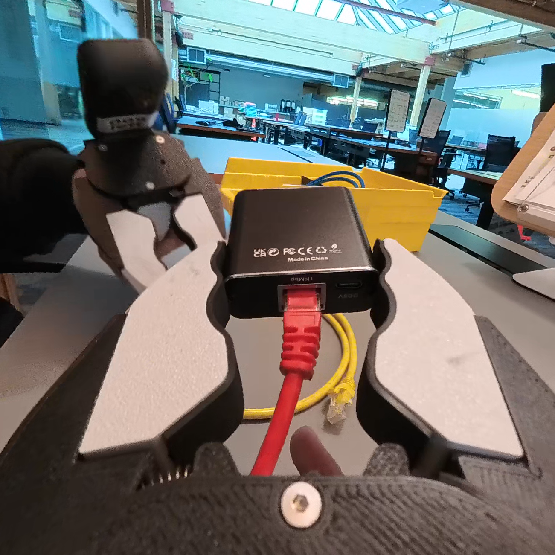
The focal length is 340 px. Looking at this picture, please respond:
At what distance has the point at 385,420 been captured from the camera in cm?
7.1

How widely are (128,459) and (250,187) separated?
56.2 cm

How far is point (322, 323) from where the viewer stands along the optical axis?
323 millimetres

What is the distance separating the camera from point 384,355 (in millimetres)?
78

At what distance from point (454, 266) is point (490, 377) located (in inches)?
19.27

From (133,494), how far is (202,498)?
1.3 centimetres

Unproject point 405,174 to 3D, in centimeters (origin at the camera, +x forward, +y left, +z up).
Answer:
(376.5, -145.8, 117.0)

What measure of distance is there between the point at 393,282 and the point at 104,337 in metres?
0.08

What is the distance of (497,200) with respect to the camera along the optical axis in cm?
46.6

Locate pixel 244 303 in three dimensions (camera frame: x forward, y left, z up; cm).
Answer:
(11.9, 1.1, -0.9)

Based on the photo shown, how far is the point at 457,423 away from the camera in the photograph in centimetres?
6.4

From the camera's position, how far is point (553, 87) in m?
1.60

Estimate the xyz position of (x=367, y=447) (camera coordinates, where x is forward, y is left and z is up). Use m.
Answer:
(0.205, -0.054, -0.101)

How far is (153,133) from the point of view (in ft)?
0.88

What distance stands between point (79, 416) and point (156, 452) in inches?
0.69

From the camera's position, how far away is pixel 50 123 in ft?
16.10

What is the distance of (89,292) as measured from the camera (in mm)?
335
